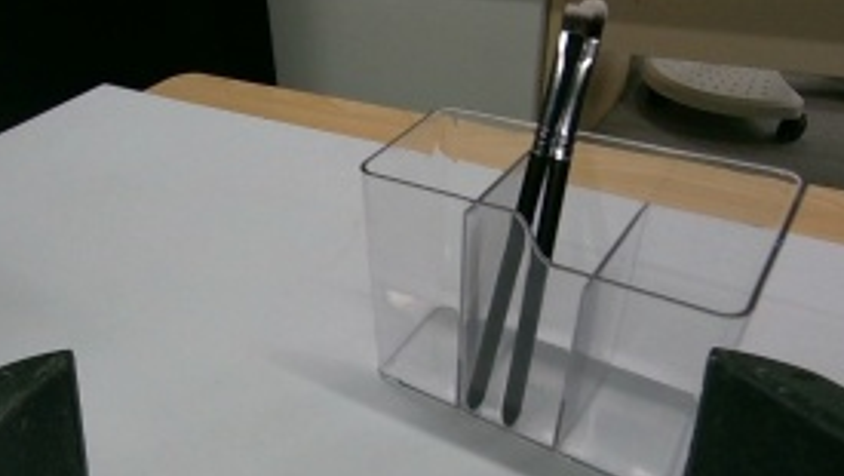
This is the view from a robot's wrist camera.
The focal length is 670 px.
[request] With the gripper opened to 200 millimeters, will the organizer fit between the fingers? Yes or no?
[reply] yes
[request] What's the distance to the organizer from the camera position (millimetres)? Leave out the unit.
[reply] 235
